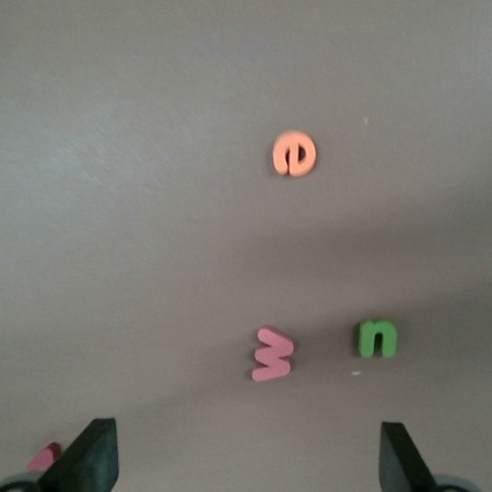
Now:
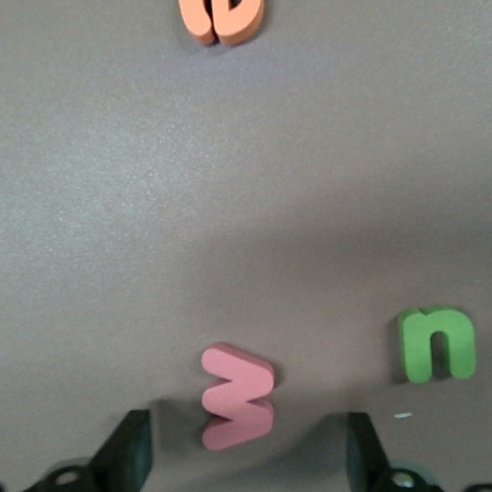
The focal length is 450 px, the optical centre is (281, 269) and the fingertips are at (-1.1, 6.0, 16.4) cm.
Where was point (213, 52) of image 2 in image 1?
[285, 179]
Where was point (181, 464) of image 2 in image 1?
[237, 387]
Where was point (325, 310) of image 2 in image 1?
[324, 314]
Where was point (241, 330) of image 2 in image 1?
[278, 318]
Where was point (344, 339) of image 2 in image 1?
[331, 330]
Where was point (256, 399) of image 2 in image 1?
[283, 357]
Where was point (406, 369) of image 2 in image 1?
[361, 350]
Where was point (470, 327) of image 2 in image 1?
[395, 332]
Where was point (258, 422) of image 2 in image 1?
[283, 368]
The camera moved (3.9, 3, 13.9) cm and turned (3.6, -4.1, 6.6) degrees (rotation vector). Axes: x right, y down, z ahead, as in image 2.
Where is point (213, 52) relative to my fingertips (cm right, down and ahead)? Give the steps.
Match in image 1: (285, 179)
Lens distortion: small
With the camera's turn undone = (285, 179) rotated by (-3.6, 4.1, -6.6) degrees = (308, 206)
Parallax in y = 206 - 52 = 154 px
Pixels from centre = 206 - 269 = -63 px
Depth = (focal length * move down - pixels from centre * move ahead) / parallax = (450 * 3 - (-63) * 13.9) / 154 = (1350 - (-875.7)) / 154 = 2225.7 / 154 = 14.5 cm
Right of the camera = (x - centre x) * depth / focal length = (213 - 281) * 14.5 / 450 = -2.2 cm
Down from the camera = (y - centre y) * depth / focal length = (52 - 269) * 14.5 / 450 = -7.0 cm
Offset = (right, down, depth) - fingertips = (-2.2, -7.0, 14.5) - (-1.1, 6.0, 16.4) = (-1.1, -13.0, -1.9) cm
If I closed now, would that point be between the fingertips? no
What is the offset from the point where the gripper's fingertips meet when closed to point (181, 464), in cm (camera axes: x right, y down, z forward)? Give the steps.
Match in image 1: (237, 387)
Lens distortion: small
With the camera's turn undone = (237, 387) rotated by (-3.6, 4.1, -6.6) degrees = (284, 420)
Parallax in x = 284 - 181 = 103 px
Pixels from centre = 284 - 281 = 3 px
Depth = (focal length * move right - pixels from centre * move ahead) / parallax = (450 * 3.9 - 3 * 13.9) / 103 = (1755 - 41.7) / 103 = 1713.3 / 103 = 16.6 cm
Right of the camera = (x - centre x) * depth / focal length = (181 - 281) * 16.6 / 450 = -3.7 cm
Down from the camera = (y - centre y) * depth / focal length = (464 - 269) * 16.6 / 450 = 7.2 cm
Offset = (right, down, depth) - fingertips = (-3.7, 7.2, 16.6) - (-1.1, 6.0, 16.4) = (-2.6, 1.2, 0.2) cm
If I closed now, would that point be between the fingertips? maybe
